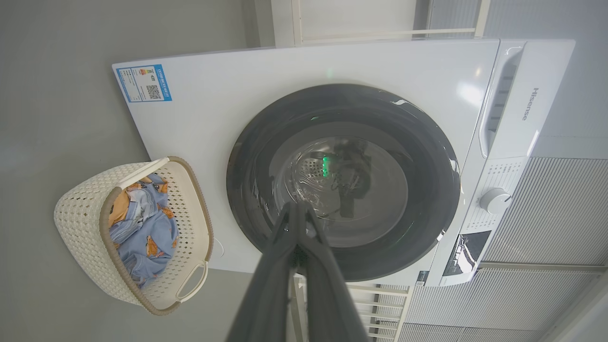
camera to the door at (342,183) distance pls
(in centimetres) Its depth is about 53.0 centimeters.
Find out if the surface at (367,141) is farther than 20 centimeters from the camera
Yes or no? yes
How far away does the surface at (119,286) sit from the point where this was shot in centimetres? Its depth is about 36.9 centimeters.
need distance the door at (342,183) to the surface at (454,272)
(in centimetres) 37.4 centimeters
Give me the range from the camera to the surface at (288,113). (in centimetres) About 40.9 centimeters from the camera.
